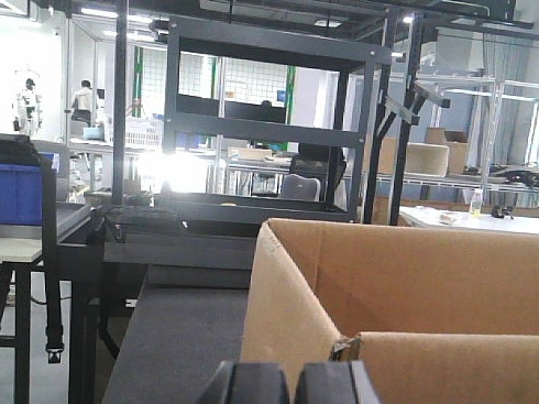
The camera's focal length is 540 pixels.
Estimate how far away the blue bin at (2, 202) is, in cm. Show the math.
Real span ≈ 16.5 cm
Endpoints: (1, 223), (4, 164)
Span in the image = √((4 - 1)² + (223 - 164)²) = 59 px
Distance = focal length × real span / span in the image = 540 × 16.5 / 59 = 151.0 cm
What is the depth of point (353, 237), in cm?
49.3
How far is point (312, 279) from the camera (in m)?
0.495
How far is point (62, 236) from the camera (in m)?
1.573
